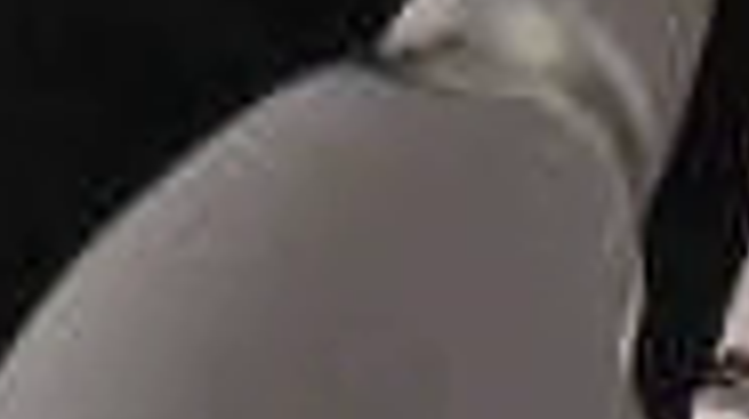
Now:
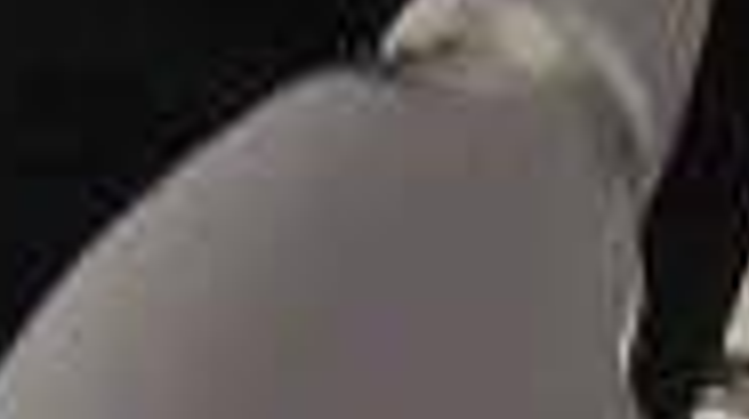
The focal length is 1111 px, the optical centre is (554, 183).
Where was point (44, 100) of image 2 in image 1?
[51, 55]
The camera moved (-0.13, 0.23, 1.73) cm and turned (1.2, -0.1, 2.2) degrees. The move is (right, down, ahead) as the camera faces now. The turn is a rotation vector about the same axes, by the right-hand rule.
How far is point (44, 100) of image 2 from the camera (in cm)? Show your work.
In image 1: (51, 55)
Lens distortion: too large to triangulate
Depth by eye: about 93.1 cm
